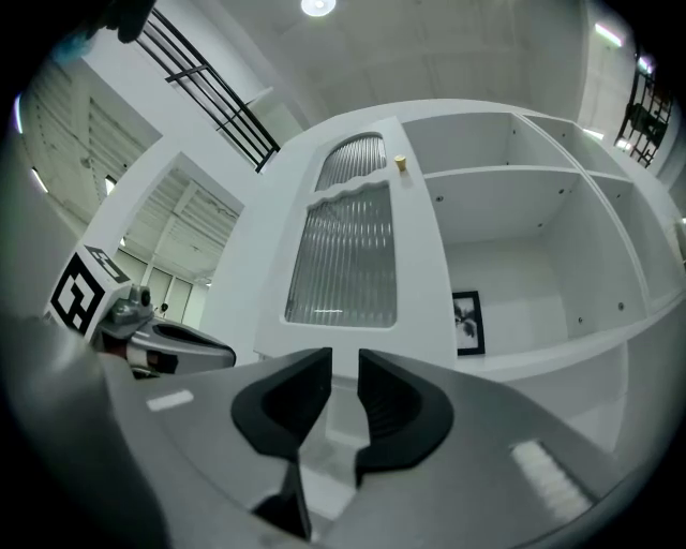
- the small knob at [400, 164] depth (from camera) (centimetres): 24.9
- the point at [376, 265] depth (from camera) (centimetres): 22.3
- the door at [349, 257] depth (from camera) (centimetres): 25.0
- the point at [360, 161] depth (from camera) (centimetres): 34.8
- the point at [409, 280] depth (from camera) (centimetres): 18.4
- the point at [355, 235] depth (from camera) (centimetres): 26.3
